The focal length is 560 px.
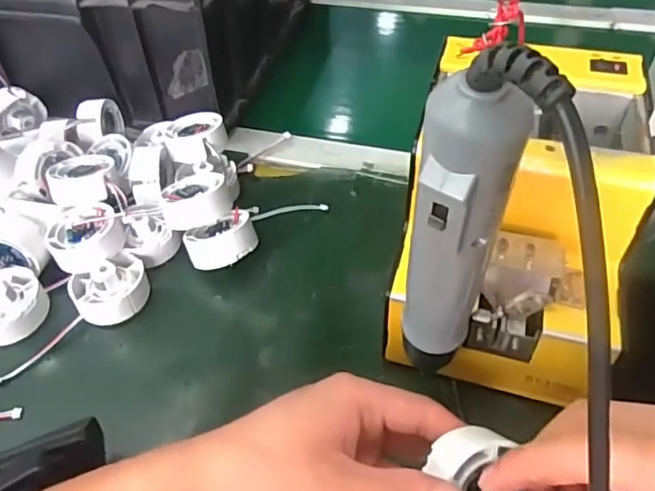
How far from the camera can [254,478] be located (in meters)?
0.252

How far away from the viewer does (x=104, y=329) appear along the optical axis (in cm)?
40.9

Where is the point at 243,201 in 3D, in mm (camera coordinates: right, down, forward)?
(-76, -40, 491)

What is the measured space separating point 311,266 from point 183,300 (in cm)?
10.2

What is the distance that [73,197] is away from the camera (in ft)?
1.446

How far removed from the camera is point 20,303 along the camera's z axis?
1.350ft

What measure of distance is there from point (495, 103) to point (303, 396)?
0.564 feet

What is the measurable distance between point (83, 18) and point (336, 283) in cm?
31.9

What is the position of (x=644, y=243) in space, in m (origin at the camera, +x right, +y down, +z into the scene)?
(0.242, -0.003, 0.444)

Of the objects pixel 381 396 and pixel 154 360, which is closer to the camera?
pixel 381 396

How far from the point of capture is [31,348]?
0.403 meters

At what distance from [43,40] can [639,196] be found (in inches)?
25.24

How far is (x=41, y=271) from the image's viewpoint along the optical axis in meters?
0.428

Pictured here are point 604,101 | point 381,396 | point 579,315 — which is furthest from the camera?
point 604,101

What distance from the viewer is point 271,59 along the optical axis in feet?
2.113

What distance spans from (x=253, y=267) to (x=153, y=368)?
4.18 inches

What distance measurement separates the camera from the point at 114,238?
42.2 centimetres

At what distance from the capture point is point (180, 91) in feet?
1.696

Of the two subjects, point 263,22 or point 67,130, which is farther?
point 263,22

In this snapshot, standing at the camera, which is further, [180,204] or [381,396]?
[180,204]

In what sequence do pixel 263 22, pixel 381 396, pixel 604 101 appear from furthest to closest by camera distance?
pixel 263 22 > pixel 604 101 > pixel 381 396

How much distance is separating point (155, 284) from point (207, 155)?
119 millimetres

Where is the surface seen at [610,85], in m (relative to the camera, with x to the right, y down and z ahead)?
(0.173, -0.099, 0.345)
